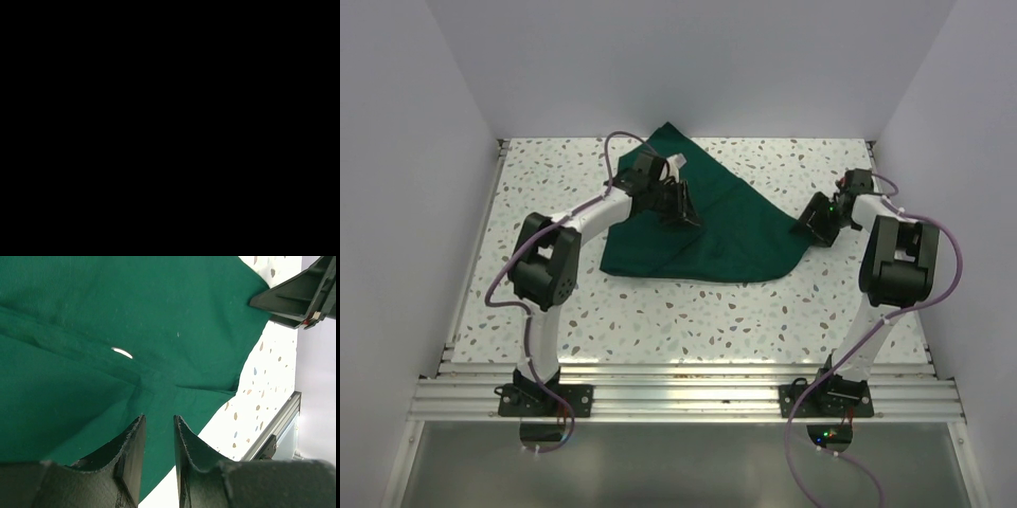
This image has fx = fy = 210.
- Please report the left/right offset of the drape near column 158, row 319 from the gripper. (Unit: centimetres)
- 0.6 cm left
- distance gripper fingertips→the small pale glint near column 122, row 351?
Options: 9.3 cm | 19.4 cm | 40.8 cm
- 9.3 cm
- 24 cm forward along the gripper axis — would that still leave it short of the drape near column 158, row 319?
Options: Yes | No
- No
